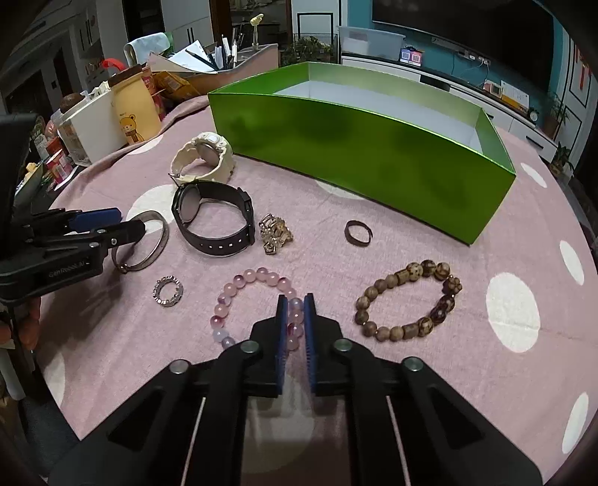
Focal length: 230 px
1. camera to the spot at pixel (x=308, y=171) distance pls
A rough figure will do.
200 millimeters.
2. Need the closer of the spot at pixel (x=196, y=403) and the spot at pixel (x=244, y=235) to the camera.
The spot at pixel (x=196, y=403).
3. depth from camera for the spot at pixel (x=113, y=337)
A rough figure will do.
115 millimeters.
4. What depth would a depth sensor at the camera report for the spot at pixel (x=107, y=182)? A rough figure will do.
237 millimeters.
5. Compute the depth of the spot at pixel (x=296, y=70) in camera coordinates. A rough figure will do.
278 millimeters.
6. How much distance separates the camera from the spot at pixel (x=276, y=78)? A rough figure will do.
256 millimeters.
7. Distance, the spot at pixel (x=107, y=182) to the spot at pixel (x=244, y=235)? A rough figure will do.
261 millimeters.
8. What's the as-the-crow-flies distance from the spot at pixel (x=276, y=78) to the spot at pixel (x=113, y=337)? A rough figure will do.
340 millimeters.
